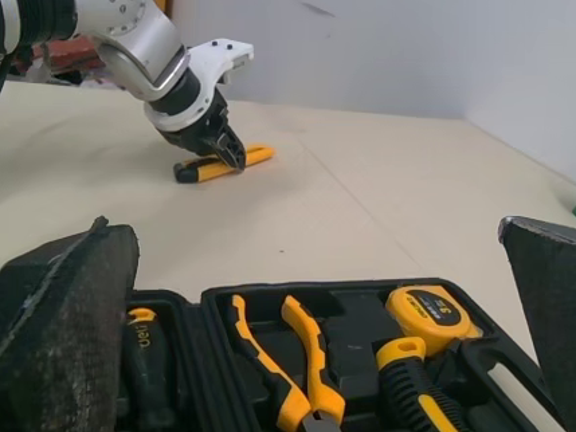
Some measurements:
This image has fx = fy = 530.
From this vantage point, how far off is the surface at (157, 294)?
30.4 cm.
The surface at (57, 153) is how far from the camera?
Depth: 50.6 cm.
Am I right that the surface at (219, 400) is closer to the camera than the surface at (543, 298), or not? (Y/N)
N
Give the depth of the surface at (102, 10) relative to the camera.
The depth is 36.3 cm.
